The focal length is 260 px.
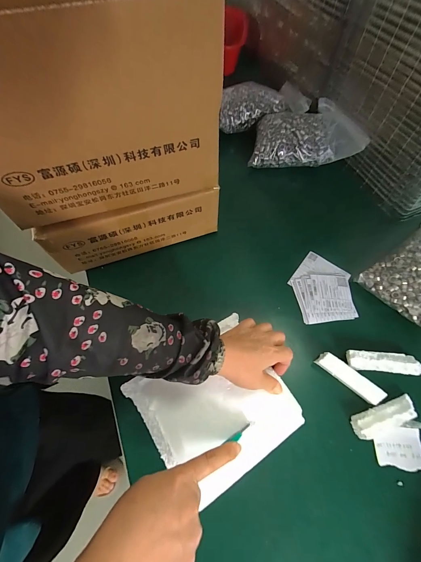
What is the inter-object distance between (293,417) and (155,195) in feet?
1.102

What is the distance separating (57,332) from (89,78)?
20.8 cm

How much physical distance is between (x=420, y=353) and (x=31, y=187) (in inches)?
21.88

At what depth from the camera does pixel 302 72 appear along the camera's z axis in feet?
1.964

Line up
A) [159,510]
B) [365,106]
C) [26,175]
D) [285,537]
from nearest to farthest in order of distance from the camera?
[159,510] < [26,175] < [285,537] < [365,106]

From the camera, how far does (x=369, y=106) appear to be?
1.564 feet

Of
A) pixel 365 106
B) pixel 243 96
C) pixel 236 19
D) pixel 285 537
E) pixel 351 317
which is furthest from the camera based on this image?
pixel 236 19

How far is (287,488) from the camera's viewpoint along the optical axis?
1.079 feet

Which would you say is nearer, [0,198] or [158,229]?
[0,198]

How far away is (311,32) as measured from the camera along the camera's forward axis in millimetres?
539

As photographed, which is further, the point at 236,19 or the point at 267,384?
the point at 236,19

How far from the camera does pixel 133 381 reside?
0.343 meters

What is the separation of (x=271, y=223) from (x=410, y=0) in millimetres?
396

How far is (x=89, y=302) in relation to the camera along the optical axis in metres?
0.215

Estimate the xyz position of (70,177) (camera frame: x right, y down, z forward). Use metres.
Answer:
(-0.151, -0.112, 0.282)

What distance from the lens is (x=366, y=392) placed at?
0.343 m

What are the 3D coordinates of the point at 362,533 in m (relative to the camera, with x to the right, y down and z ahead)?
(0.171, 0.285, 0.295)

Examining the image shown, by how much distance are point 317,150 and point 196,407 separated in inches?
20.18

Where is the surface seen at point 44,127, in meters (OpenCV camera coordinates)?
(-0.153, -0.142, 0.241)

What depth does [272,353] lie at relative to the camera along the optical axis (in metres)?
0.326

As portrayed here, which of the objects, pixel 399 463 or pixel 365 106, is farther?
pixel 365 106

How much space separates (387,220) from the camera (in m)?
0.533

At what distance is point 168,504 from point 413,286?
42.6cm
